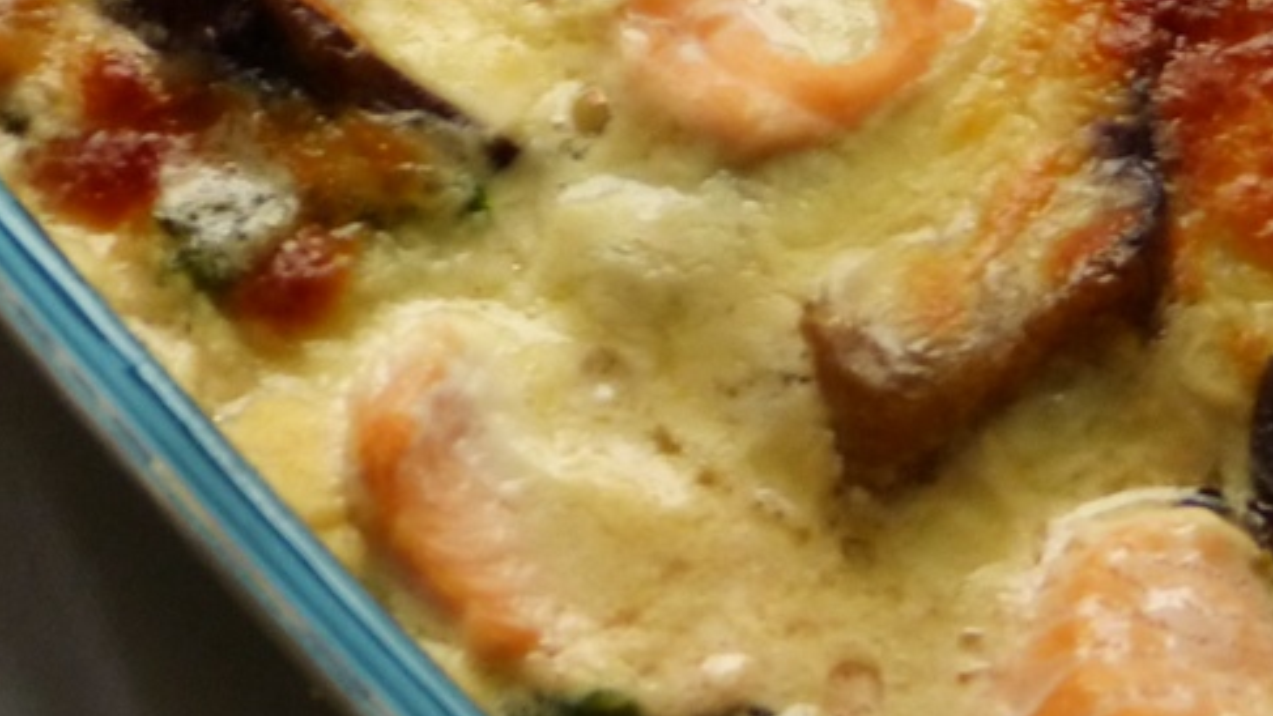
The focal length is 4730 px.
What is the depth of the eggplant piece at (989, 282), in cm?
44.4
